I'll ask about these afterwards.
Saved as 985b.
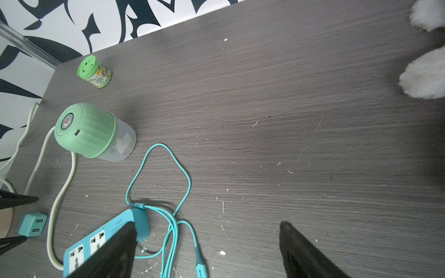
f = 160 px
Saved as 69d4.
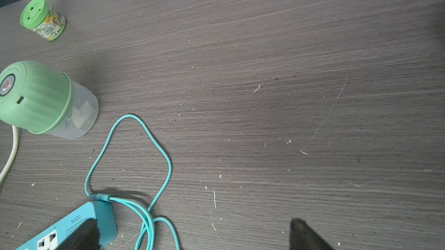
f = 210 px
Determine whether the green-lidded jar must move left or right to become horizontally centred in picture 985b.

right

